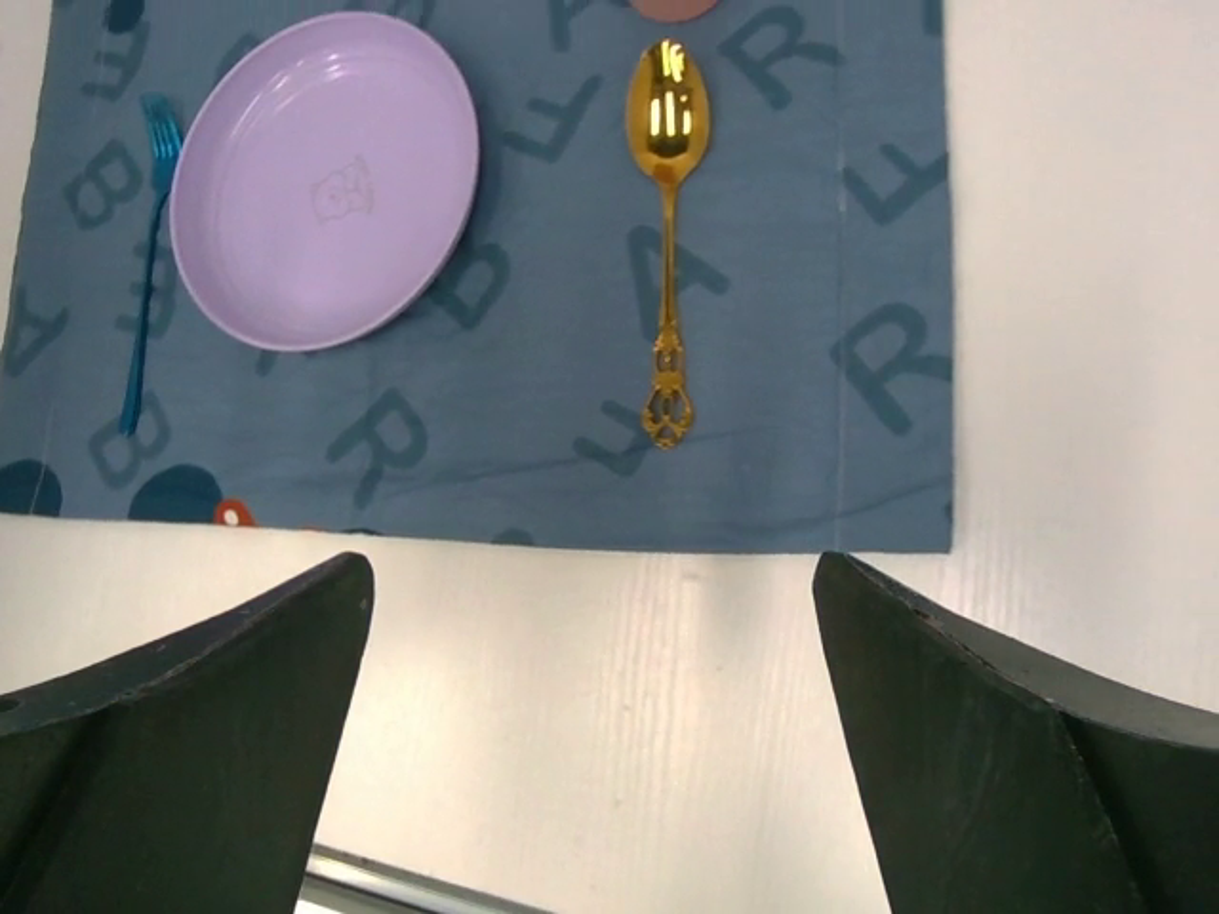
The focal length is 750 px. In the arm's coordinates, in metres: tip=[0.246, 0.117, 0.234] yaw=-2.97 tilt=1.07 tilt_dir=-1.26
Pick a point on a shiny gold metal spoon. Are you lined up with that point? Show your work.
Shiny gold metal spoon: pixel (667, 99)
Spot straight below the gripper: (709, 584)
Error right in the picture ≈ -0.012 m
Error up in the picture ≈ 0.239 m
Picture right, in the arm's axes = (cos(yaw), sin(yaw)) = (cos(-2.97), sin(-2.97)) = (-0.985, -0.171)
Picture up, in the arm's axes = (-sin(yaw), cos(yaw)) = (0.171, -0.985)
Move = error right × picture right + error up × picture up = -0.012 × (-0.985, -0.171) + 0.239 × (0.171, -0.985) = (0.053, -0.233) m
Target = tip + move = (0.246, 0.117) + (0.053, -0.233) = (0.299, -0.116) m
Length of the move = √(0.053² + (-0.233)²) = 0.239 m
Lined up (within 0.02 m)? 0.239 ≥ 0.02, so no
